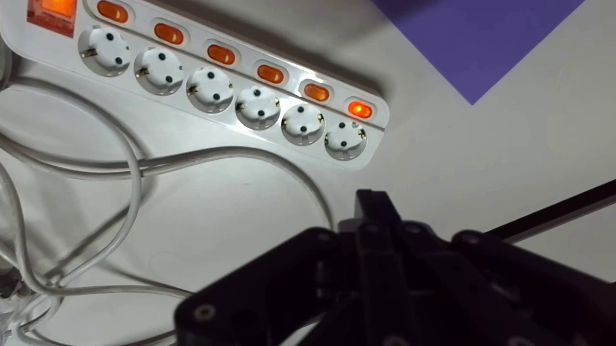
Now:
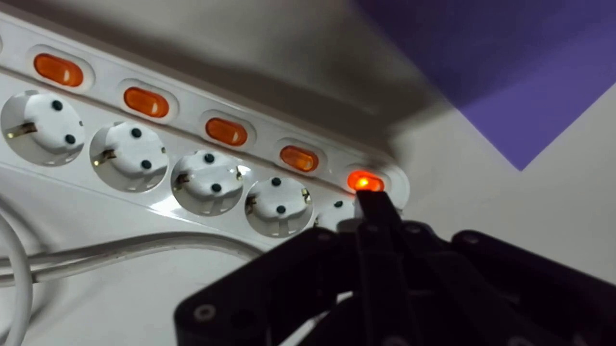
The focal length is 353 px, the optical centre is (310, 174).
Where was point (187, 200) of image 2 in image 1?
[243, 120]
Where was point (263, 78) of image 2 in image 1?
[292, 37]
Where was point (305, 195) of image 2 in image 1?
[320, 119]
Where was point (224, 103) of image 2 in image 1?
[270, 55]
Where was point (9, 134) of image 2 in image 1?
[137, 75]
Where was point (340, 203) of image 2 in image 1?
[343, 124]
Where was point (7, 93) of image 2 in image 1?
[138, 48]
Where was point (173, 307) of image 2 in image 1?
[228, 199]
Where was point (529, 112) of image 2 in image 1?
[479, 62]
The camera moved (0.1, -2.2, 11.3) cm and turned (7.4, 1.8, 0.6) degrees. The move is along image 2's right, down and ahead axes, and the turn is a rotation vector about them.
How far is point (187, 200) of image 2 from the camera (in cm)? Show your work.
Same point in image 1: (243, 120)
Lens distortion: small
With the camera's turn undone = (243, 120) rotated by (-7.4, -1.8, -0.6) degrees = (232, 167)
Disparity in x = 232 - 187 = 45 px
Pixels from centre = 232 - 310 = -78 px
Depth = (focal length * move right - pixels from centre * move ahead) / disparity = (353 * 0.1 - (-78) * 11.3) / 45 = (35.3 - (-881.4)) / 45 = 916.7 / 45 = 20.4 cm
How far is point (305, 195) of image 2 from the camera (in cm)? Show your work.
Same point in image 1: (320, 119)
Lens distortion: small
With the camera's turn undone = (320, 119) rotated by (-7.4, -1.8, -0.6) degrees = (309, 165)
Disparity in y = 165 - 195 = -30 px
Pixels from centre = 165 - 174 = -9 px
Depth = (focal length * move down - pixels from centre * move ahead) / disparity = (353 * (-2.2) - (-9) * 11.3) / (-30) = (-776.6 - (-101.7)) / (-30) = -674.9 / (-30) = 22.5 cm
